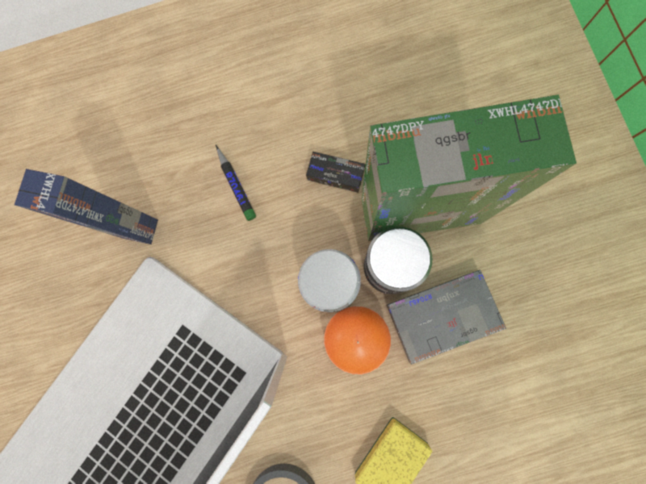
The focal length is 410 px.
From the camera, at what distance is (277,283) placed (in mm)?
575

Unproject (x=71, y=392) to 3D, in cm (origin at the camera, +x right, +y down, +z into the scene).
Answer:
(-34.2, 20.5, 55.7)

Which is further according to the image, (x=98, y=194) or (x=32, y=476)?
(x=32, y=476)

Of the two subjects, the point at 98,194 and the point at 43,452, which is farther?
the point at 43,452

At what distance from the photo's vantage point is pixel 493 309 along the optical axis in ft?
1.723

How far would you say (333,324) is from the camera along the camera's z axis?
50.2 cm

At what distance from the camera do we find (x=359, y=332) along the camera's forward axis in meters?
0.483

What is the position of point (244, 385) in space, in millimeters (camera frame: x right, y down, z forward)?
(-105, 192, 544)

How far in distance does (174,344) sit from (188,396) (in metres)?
0.071

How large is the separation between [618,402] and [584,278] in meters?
0.160

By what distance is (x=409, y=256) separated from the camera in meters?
0.459

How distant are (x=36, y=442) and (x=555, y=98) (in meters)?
0.727

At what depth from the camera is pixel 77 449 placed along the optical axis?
1.785 ft

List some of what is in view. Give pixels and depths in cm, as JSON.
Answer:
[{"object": "jar", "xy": [329, 280], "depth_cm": 47.0}, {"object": "laptop", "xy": [150, 394], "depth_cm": 54.9}, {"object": "marker", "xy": [236, 186], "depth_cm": 58.5}, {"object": "sponge", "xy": [394, 456], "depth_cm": 50.3}]

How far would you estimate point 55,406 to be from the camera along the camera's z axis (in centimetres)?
55.5

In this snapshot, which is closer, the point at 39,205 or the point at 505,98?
the point at 39,205

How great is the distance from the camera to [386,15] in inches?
24.81

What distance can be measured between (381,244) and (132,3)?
159.2 centimetres
